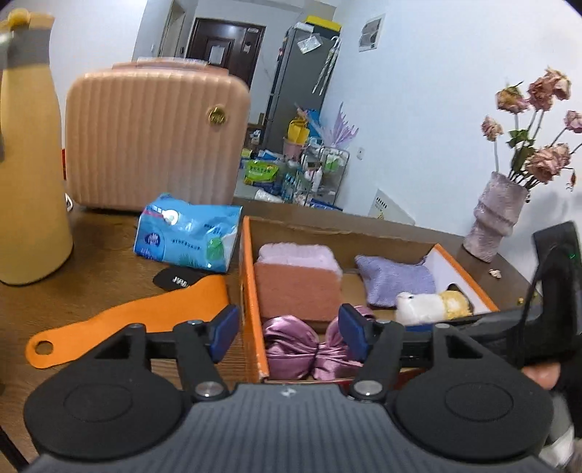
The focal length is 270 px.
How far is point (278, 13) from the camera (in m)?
3.238
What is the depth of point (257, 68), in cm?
374.4
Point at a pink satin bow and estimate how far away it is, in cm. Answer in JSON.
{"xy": [309, 348], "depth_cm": 22.6}
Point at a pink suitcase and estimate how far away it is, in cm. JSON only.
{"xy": [153, 135], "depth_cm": 33.5}
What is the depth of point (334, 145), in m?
2.271
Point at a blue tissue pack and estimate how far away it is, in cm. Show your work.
Pixel: (189, 233)
Edges: (180, 266), (192, 204)
Span in pixels = √((192 - 180)² + (266 - 204)²) = 63 px
True span ≈ 7.8 cm
Distance from the camera = focal length · true span / span in pixels = 270 · 7.8 / 63 = 33.4 cm
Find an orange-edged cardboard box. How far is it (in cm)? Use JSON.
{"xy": [249, 277], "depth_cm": 23.5}
